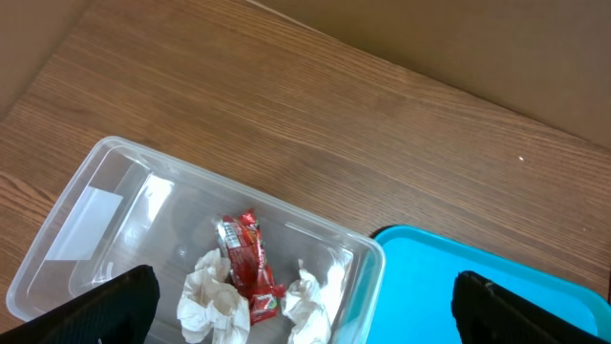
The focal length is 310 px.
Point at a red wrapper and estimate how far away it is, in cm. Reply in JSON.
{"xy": [241, 240], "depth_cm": 36.2}
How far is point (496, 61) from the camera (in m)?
0.382
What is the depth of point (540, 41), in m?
0.331
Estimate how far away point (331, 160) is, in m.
0.426
